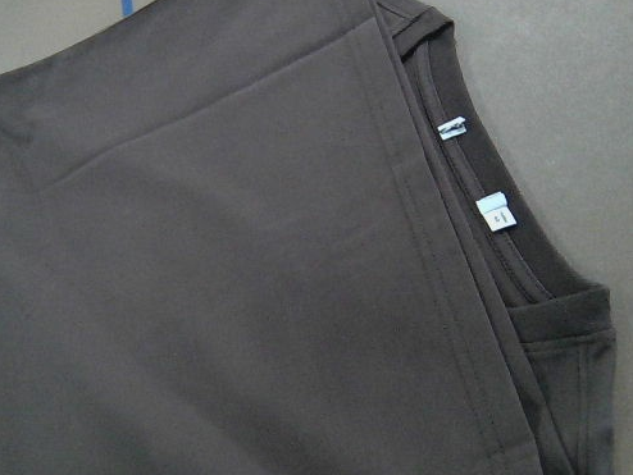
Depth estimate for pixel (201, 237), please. Around 36.1 centimetres.
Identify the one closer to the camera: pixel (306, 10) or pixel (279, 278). Pixel (279, 278).
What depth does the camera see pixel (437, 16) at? Around 34.9 centimetres.
